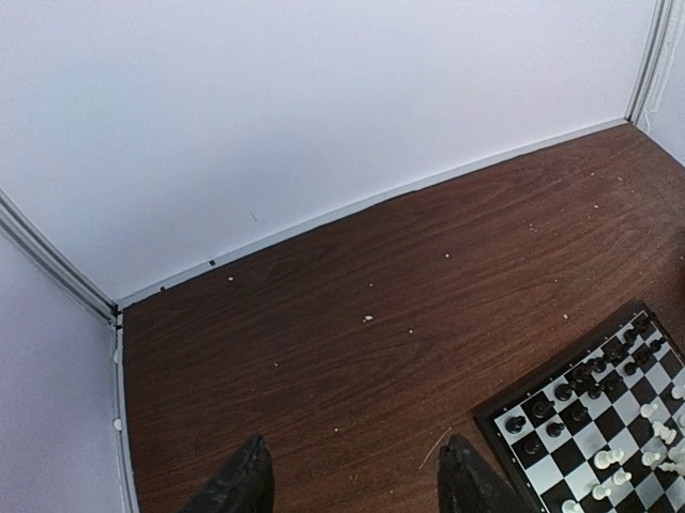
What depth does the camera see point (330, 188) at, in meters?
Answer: Roughly 0.536m
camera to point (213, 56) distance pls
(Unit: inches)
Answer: Roughly 13.0in
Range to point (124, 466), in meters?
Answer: Roughly 0.368m
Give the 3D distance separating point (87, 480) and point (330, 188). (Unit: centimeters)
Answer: Roughly 53.3cm
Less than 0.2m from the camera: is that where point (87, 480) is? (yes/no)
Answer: No
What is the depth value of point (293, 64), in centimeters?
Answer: Roughly 37.3cm
